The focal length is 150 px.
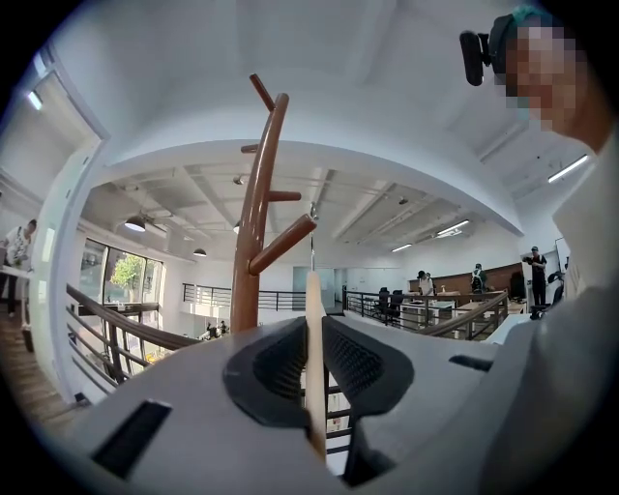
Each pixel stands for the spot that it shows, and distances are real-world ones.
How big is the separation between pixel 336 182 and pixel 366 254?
156.90 inches

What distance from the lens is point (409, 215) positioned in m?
3.868

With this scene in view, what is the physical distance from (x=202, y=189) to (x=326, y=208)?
10.994 ft

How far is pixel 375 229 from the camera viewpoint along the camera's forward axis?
5.057 m

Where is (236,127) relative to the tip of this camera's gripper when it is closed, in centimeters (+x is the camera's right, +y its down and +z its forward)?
(-52.5, -89.0, 67.2)

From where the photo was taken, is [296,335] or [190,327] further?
[190,327]

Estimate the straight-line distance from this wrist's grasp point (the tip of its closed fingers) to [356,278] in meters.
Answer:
6.494

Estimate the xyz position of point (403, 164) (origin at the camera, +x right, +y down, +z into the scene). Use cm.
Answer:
(71.6, -63.2, 92.4)

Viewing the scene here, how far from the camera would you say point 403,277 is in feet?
19.925

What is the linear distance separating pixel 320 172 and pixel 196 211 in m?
3.803

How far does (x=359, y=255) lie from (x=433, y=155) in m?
5.342

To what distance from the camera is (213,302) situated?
16.515 feet

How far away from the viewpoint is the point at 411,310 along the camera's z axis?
3114 millimetres

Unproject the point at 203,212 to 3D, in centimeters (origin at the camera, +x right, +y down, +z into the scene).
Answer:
(-327.0, -105.7, 381.2)

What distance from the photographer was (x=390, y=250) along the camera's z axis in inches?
244.05

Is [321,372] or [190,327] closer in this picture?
[321,372]

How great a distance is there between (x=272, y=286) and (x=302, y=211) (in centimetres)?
320.3

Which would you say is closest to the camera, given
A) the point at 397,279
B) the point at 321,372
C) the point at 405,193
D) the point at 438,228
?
the point at 321,372

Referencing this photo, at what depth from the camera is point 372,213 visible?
418.1cm

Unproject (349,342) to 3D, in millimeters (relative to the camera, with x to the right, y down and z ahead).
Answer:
(23, 57, 76)

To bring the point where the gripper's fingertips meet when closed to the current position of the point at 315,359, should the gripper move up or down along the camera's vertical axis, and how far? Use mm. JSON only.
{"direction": "down", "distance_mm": 35}

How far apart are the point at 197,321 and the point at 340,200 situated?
7.203 meters

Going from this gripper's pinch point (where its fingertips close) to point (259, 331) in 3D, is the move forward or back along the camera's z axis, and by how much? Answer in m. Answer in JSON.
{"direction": "back", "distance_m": 0.027}

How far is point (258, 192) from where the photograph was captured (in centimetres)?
18.3

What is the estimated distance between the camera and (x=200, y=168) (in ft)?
7.815

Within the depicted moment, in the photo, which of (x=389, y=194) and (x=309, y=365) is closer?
(x=309, y=365)

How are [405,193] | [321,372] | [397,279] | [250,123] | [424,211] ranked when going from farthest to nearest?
[397,279] > [424,211] > [405,193] > [250,123] > [321,372]
